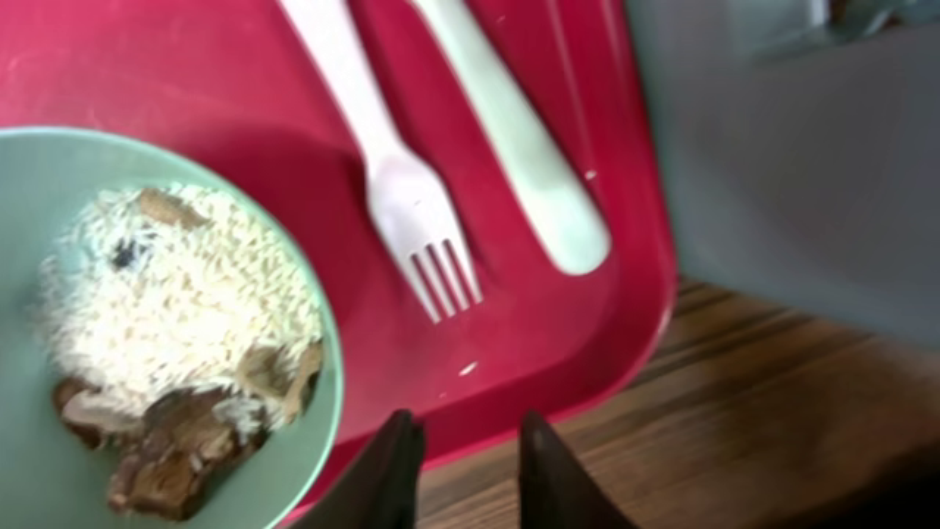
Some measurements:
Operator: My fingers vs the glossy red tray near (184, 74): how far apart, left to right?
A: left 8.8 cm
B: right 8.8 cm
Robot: A
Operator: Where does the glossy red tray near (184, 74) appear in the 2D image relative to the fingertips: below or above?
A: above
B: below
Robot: A
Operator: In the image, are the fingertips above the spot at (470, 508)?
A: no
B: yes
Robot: B
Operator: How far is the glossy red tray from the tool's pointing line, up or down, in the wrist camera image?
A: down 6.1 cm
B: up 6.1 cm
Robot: B
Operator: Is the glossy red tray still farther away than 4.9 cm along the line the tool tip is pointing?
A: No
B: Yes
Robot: B
